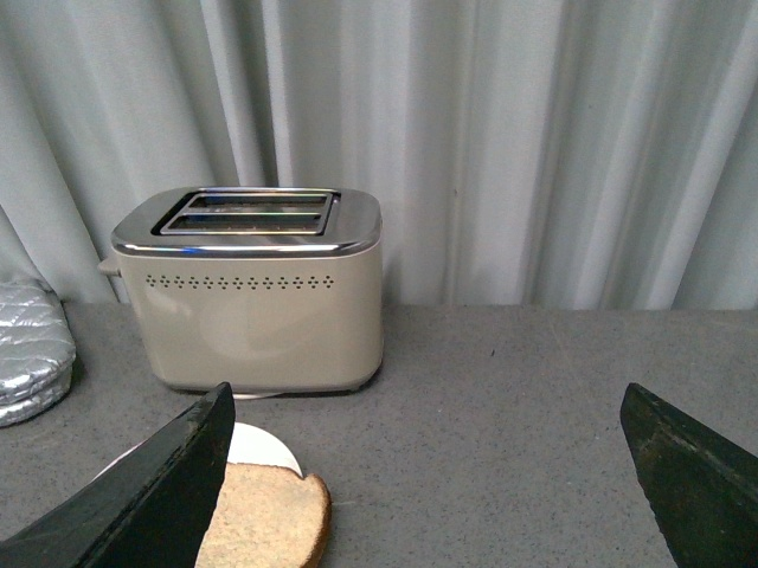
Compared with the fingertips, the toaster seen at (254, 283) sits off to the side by 12.0 cm to the left.
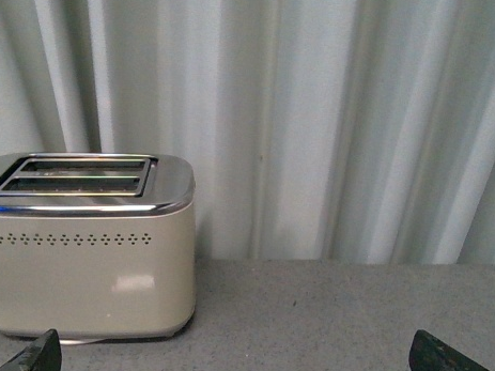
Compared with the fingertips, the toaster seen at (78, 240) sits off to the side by 12.0 cm to the left.
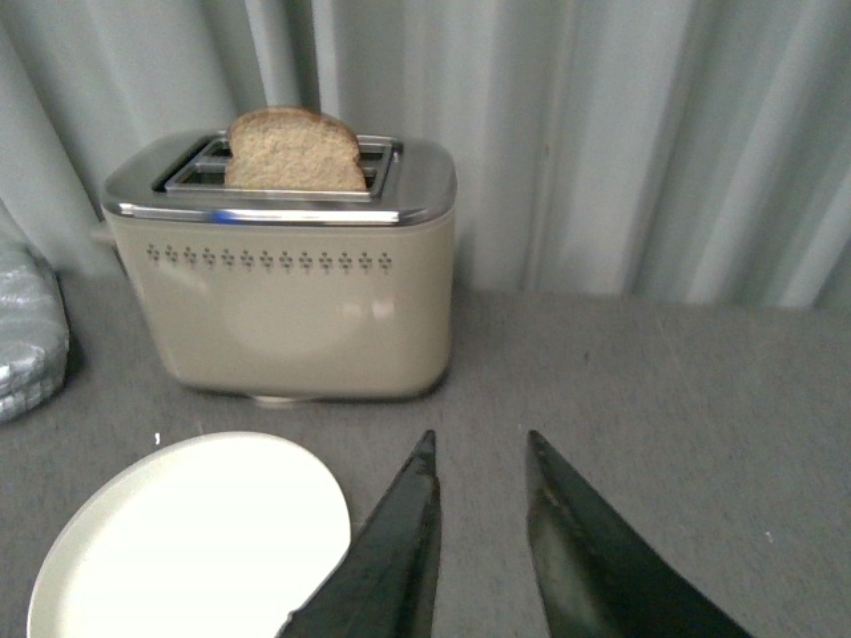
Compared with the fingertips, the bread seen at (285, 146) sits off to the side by 10.7 cm to the left.
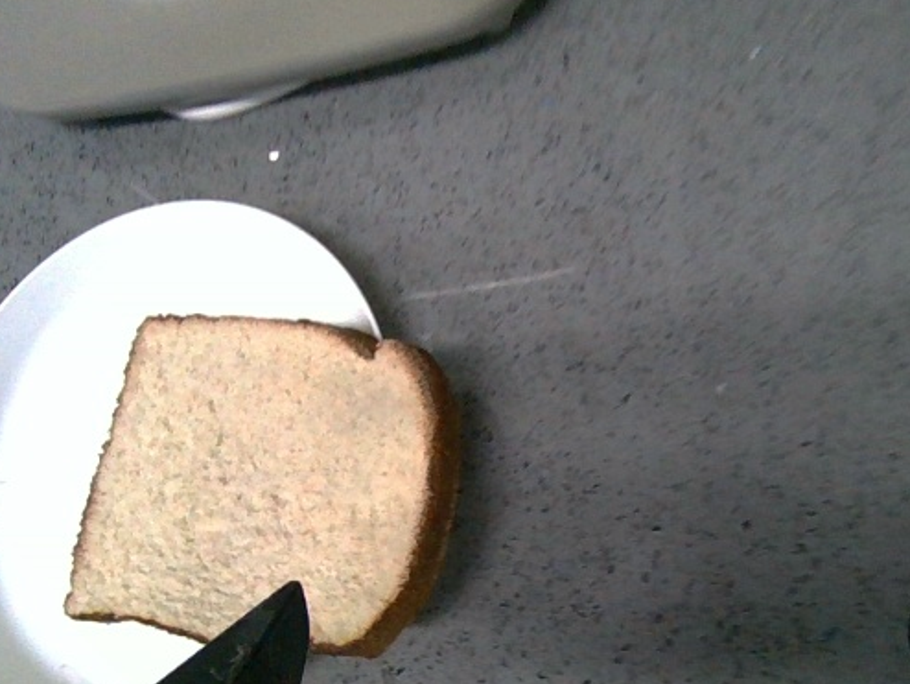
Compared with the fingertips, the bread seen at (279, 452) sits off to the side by 8.6 cm to the left.
